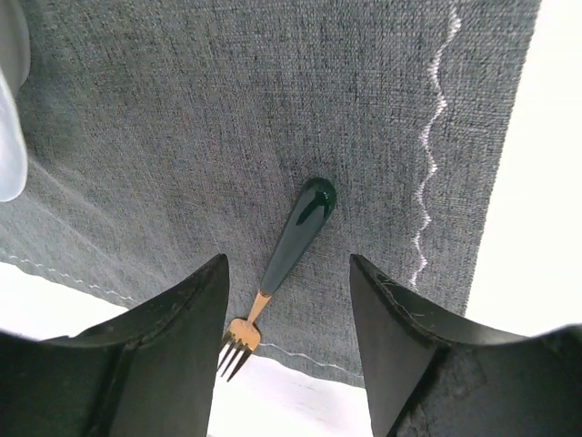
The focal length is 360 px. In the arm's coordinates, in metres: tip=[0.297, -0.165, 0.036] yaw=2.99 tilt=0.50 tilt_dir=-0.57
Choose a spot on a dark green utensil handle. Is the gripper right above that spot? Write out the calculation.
Dark green utensil handle: at (314, 207)
Going straight down, the gripper lands at: (302, 242)
Gap right in the image ≈ 0.005 m
Gap up in the image ≈ 0.021 m
Image right, in the arm's axes = (cos(yaw), sin(yaw)) = (cos(2.99), sin(2.99)) = (-0.989, 0.151)
Image up, in the arm's axes = (-sin(yaw), cos(yaw)) = (-0.151, -0.989)
Move = gap right * image right + gap up * image up = 0.005 * (-0.989, 0.151) + 0.021 * (-0.151, -0.989) = (-0.008, -0.020) m
New position = tip + move = (0.297, -0.165) + (-0.008, -0.020) = (0.289, -0.185) m
Distance to move = sqrt((-0.008)^2 + (-0.020)^2) = 0.022 m
Lined up (within 0.02 m)? 0.022 >= 0.02, so no
